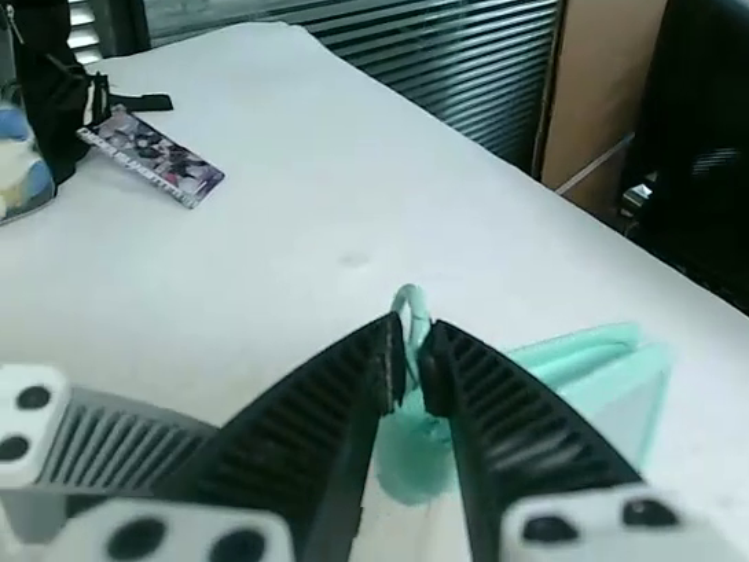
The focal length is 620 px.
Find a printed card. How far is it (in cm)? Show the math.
Position in the image: (153, 157)
Endpoints: (102, 122), (209, 192)
Size in pixels = sqrt((209 - 102)^2 + (192 - 122)^2) = 128 px
Actual size ≈ 10.3 cm
Distance = focal length * actual size / size in pixels = 620 * 10.3 / 128 = 49.9 cm
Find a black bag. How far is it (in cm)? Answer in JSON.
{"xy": [35, 68], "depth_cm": 44.6}
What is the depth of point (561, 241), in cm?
53.9
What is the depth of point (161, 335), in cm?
40.7
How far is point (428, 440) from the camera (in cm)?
14.1
